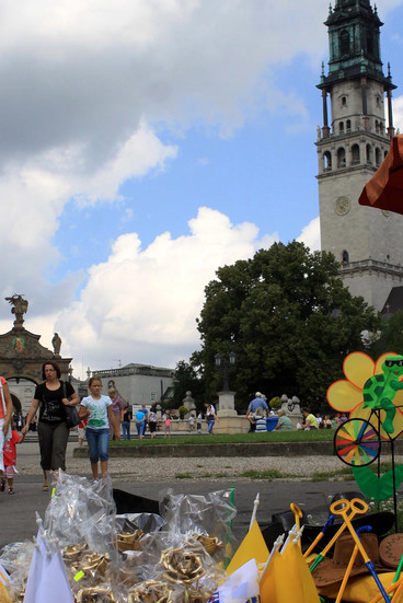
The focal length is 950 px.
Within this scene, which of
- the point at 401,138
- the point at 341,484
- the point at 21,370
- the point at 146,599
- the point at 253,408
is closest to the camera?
the point at 146,599

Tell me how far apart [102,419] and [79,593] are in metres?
10.3

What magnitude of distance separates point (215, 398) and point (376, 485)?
62433 mm

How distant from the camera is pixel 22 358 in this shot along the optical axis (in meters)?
79.5

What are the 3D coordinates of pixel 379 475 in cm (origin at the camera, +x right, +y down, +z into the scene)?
(118, 116, 628)

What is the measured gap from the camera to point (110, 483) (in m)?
3.92

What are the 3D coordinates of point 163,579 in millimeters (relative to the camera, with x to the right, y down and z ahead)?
(-121, 889, 3004)

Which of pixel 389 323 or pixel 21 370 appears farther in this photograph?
pixel 21 370

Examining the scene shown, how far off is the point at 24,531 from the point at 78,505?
5.63 metres

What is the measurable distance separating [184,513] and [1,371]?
255 feet

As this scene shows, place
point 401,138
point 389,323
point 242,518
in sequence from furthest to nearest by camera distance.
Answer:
1. point 389,323
2. point 242,518
3. point 401,138

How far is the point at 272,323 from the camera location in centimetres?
6774

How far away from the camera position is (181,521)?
348 centimetres

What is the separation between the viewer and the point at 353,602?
4838 mm

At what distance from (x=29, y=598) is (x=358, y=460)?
3.92 m

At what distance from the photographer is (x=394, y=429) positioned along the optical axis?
633 cm

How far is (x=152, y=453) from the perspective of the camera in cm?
2390

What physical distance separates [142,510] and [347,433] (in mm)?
2166

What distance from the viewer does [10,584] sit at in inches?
121

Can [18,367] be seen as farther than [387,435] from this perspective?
Yes

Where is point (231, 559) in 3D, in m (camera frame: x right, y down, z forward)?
(0.10, 0.90, 3.26)

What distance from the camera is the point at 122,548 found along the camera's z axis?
350cm

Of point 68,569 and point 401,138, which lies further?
point 401,138
